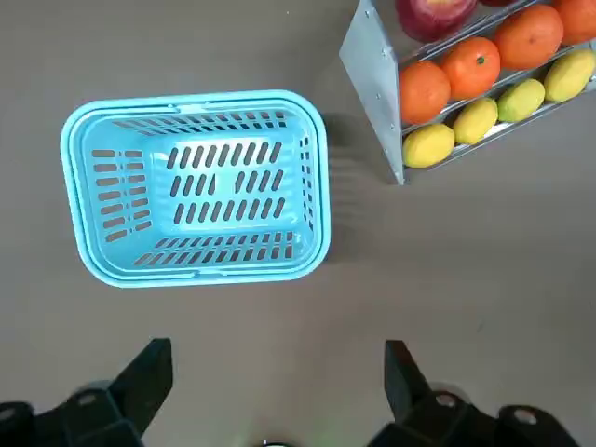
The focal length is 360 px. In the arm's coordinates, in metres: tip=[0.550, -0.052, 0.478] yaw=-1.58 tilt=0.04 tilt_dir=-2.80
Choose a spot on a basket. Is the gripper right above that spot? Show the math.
Basket: at (196, 277)
Going straight down, the gripper lands at: (295, 213)
Offset right in the image: about -0.124 m
Offset up in the image: about -0.061 m
Image right, in the arm's axes = (cos(yaw), sin(yaw)) = (cos(-1.58), sin(-1.58)) = (-0.009, -1.000)
Image up, in the arm's axes = (-sin(yaw), cos(yaw)) = (1.000, -0.009)
Move = offset right * image right + offset up * image up = -0.124 * (-0.009, -1.000) + (-0.061) * (1.000, -0.009) = (-0.060, 0.125) m
Target = tip + move = (0.550, -0.052) + (-0.060, 0.125) = (0.490, 0.073) m
Length of the move = sqrt((-0.060)^2 + 0.125^2) = 0.139 m
Lined up (within 0.02 m)? 0.139 >= 0.02, so no
